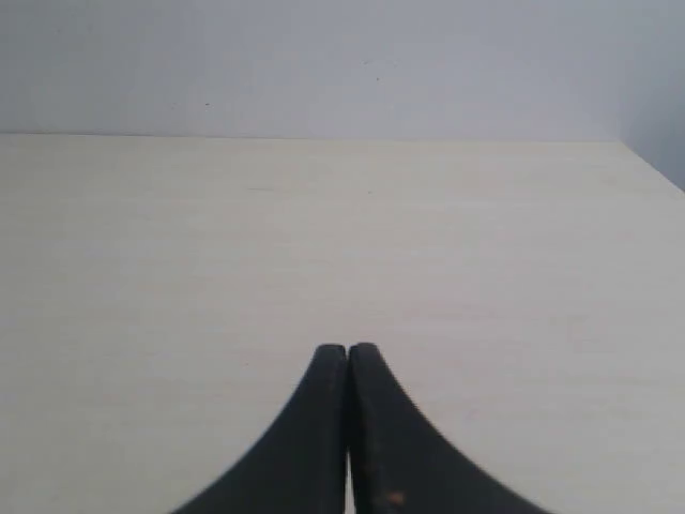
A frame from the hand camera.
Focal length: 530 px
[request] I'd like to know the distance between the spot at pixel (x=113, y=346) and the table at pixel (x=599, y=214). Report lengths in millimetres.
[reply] 461 mm
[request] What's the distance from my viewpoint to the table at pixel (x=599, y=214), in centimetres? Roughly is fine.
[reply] It's roughly 54 cm from the lens.
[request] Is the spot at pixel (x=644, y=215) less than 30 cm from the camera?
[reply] no
